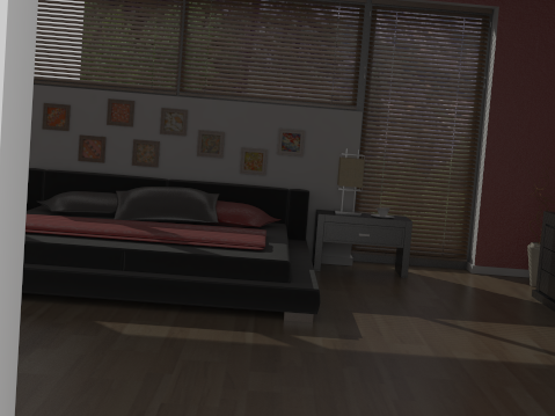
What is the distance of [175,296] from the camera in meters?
5.55

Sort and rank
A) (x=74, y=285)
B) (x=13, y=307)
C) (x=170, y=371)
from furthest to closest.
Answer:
(x=74, y=285) → (x=170, y=371) → (x=13, y=307)

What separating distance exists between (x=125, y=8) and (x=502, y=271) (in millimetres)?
3626

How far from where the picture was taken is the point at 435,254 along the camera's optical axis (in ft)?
27.2

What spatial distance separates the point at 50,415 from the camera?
358 centimetres

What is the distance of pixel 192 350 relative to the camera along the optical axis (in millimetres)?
4716

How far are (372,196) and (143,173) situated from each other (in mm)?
1833

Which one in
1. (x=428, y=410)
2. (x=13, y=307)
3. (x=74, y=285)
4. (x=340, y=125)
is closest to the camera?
(x=13, y=307)

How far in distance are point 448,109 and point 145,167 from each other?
247 cm

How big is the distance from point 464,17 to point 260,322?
380cm

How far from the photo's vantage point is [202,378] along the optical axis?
423 centimetres

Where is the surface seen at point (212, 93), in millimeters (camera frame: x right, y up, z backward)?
(-512, 909, -8176)

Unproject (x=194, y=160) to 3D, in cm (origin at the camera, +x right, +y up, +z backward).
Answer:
(-64, 37, -795)

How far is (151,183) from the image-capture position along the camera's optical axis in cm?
777

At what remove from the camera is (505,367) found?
15.9ft

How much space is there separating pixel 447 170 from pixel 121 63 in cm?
275

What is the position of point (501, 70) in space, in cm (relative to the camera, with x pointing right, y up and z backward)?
(175, 108, -799)

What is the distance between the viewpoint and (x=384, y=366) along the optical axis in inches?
184

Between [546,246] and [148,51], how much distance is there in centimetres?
343

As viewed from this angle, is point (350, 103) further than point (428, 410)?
Yes

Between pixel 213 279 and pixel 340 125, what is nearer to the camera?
pixel 213 279

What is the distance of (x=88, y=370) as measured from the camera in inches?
167

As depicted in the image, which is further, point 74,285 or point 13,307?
point 74,285
